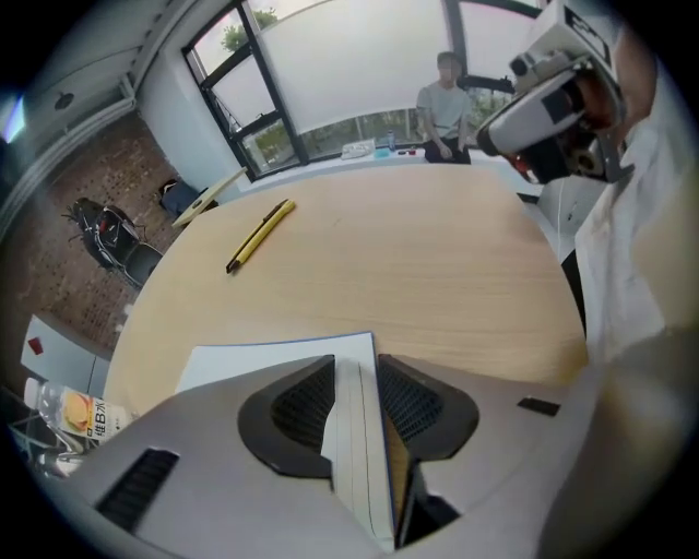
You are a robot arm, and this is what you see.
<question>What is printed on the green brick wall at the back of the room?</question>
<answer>The brick wall is reddish-brown, not green, and no printing can be made out on it.</answer>
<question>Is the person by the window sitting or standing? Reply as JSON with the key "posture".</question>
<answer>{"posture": "sitting"}</answer>
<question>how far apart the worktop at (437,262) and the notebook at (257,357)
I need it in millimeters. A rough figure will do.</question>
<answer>Around 184 millimetres</answer>
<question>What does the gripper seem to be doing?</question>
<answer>It seems to be gripping or handling the white paper or pad at the edge of the table.</answer>
